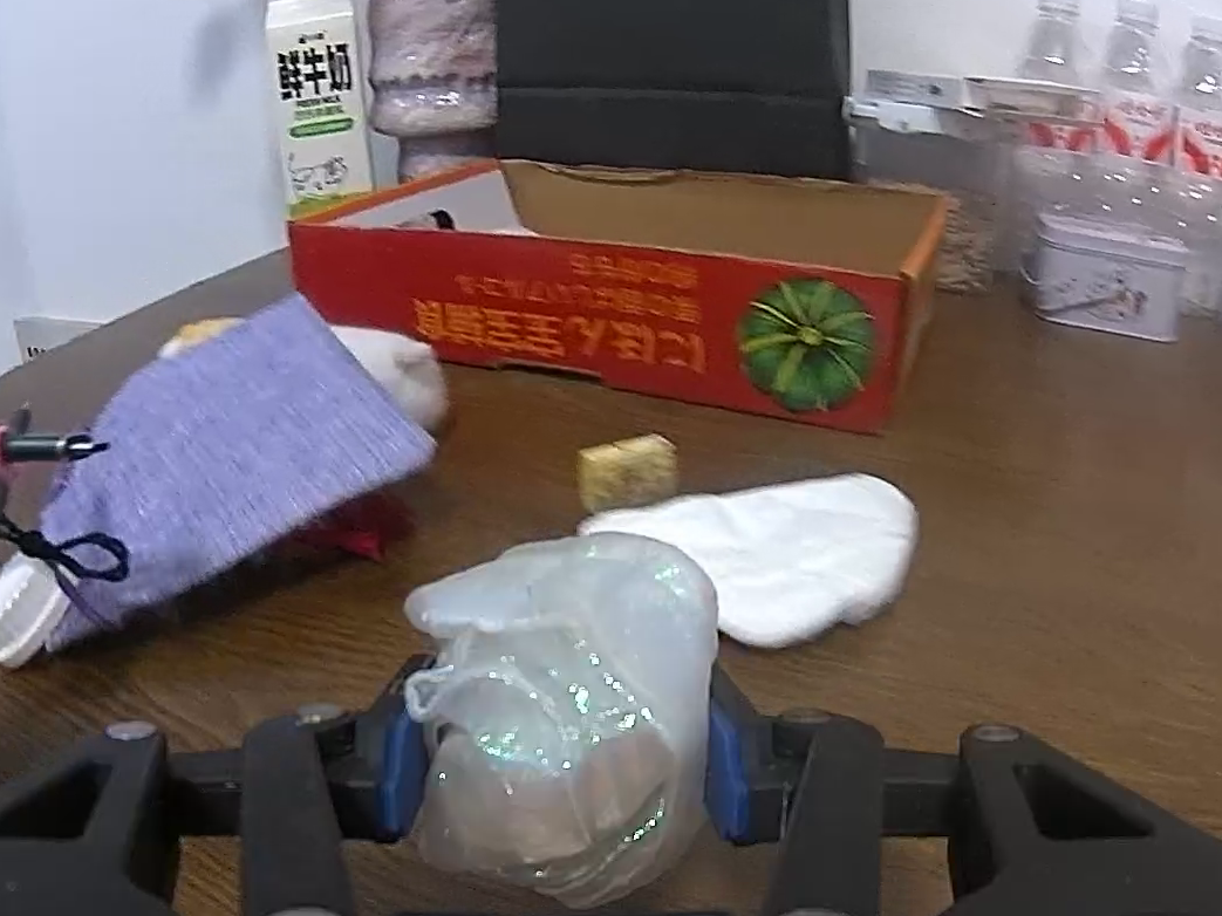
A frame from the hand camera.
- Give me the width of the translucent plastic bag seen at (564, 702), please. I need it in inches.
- It measures about 1.5 inches.
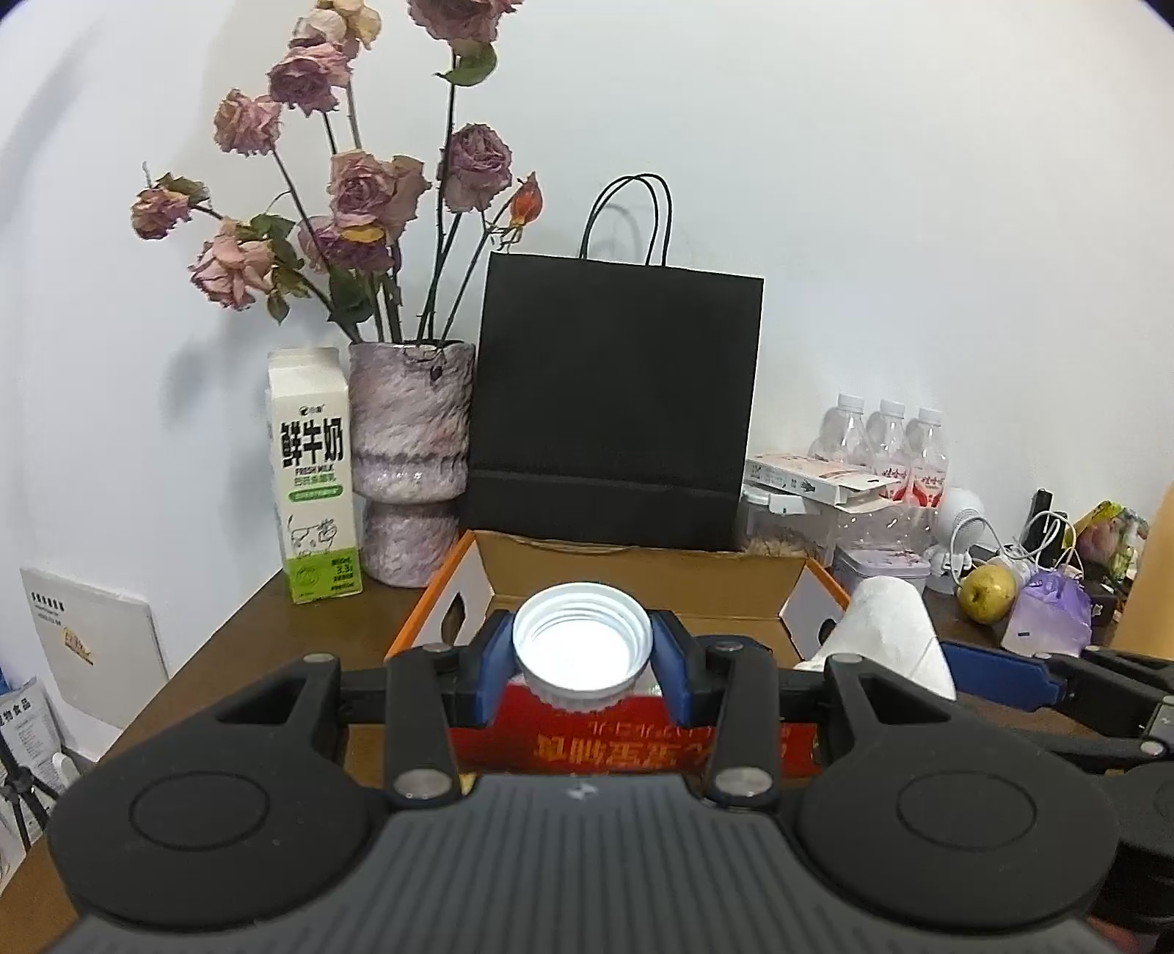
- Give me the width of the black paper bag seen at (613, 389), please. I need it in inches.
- It measures about 9.8 inches.
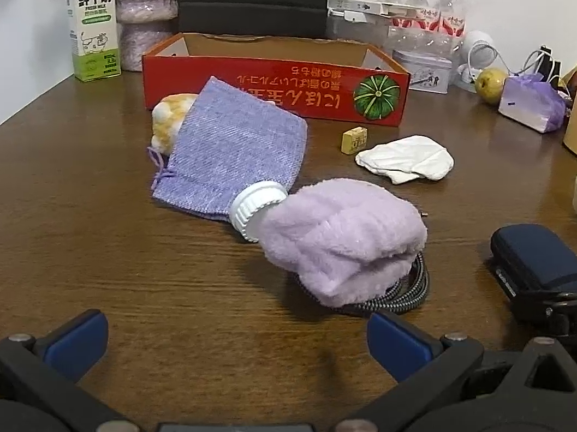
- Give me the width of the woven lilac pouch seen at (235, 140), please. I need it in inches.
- It measures about 3.6 inches.
